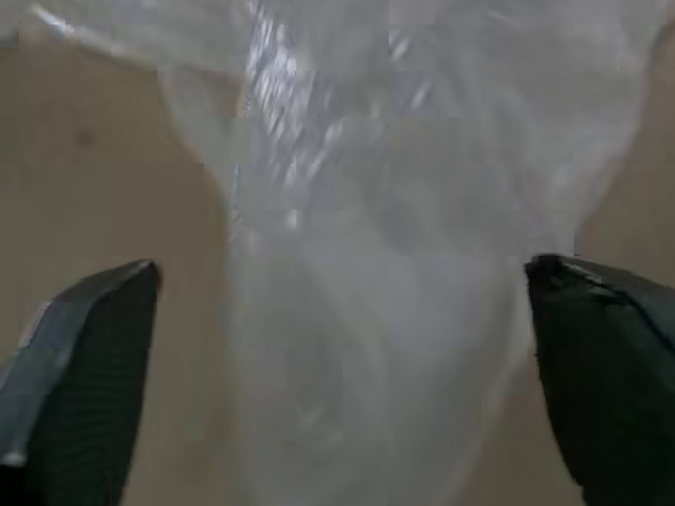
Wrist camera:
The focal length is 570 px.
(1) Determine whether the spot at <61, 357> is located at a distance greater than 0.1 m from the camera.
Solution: nope
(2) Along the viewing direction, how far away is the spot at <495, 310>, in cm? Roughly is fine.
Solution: 10 cm
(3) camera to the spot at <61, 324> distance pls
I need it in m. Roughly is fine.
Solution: 0.07 m
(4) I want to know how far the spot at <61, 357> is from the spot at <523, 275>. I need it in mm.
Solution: 78 mm
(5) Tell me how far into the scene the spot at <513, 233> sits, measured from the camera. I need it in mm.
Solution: 107 mm
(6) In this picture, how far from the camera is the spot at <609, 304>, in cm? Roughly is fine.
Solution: 8 cm
